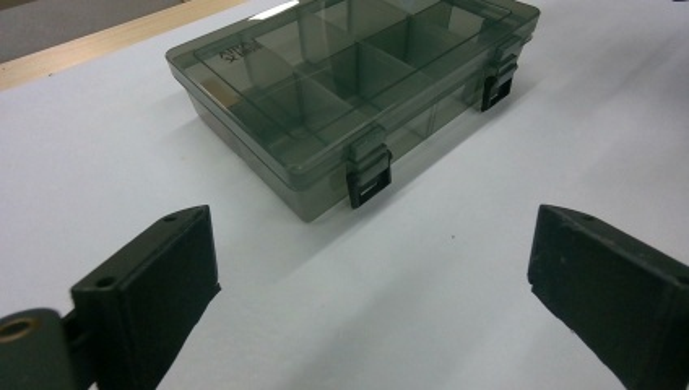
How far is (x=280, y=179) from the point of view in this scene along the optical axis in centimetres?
16.5

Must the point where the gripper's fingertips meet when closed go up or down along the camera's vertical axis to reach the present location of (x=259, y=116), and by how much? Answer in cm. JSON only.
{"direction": "up", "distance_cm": 4.5}

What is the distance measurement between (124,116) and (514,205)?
0.858 feet

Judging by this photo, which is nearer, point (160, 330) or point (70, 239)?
point (160, 330)

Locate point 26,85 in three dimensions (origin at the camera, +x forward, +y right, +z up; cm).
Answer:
(27.4, -24.7, 8.6)

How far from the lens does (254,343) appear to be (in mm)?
149

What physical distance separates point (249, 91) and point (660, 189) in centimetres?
23.5

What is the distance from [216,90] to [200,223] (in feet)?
0.43

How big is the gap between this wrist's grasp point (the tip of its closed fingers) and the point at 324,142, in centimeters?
6.5

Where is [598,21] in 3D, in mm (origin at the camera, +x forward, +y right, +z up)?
(319, 234, 158)

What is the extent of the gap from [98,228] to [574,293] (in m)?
0.21

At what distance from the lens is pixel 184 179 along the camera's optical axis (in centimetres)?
20.9

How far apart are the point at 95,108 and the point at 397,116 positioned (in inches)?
8.78

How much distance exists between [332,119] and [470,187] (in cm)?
8.9

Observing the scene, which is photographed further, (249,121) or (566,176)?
(566,176)

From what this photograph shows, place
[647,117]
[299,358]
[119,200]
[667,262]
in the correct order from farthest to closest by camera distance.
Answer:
[647,117]
[119,200]
[299,358]
[667,262]

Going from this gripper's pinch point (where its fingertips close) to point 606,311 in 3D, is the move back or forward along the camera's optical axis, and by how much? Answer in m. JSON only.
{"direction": "back", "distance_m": 0.042}

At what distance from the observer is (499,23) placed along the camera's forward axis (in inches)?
8.74

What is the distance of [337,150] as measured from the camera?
159mm

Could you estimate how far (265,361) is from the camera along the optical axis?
144 mm

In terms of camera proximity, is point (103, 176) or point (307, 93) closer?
point (307, 93)

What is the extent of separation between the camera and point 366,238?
180mm

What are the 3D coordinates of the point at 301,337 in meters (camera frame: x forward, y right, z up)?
(0.150, -0.018, -0.061)

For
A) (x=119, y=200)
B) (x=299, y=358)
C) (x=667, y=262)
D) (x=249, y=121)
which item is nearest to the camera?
(x=667, y=262)

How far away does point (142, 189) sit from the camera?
0.672 ft

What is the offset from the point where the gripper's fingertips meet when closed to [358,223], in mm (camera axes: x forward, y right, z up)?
(74, -2, -8)

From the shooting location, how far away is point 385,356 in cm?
14.5
